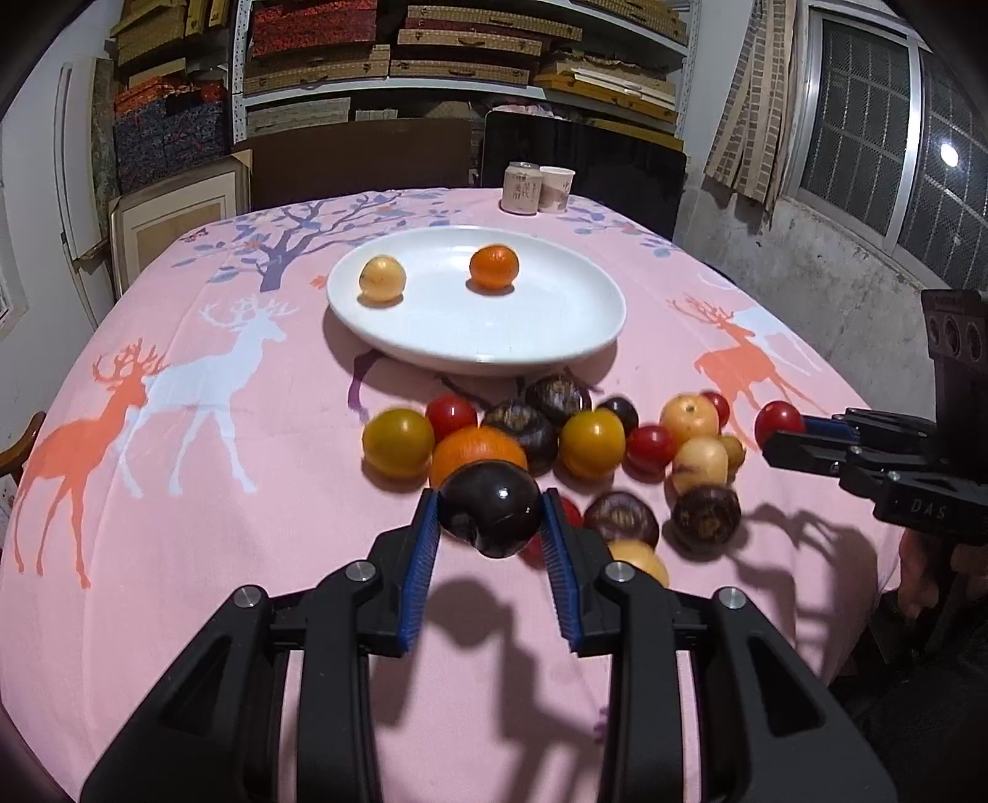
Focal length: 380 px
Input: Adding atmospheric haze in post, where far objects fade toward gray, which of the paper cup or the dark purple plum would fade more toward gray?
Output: the paper cup
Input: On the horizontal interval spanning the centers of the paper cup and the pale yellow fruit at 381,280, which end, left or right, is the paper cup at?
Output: right
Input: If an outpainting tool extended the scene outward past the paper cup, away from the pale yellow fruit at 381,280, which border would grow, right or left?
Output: right
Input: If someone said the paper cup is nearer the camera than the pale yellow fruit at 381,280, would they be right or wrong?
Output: wrong
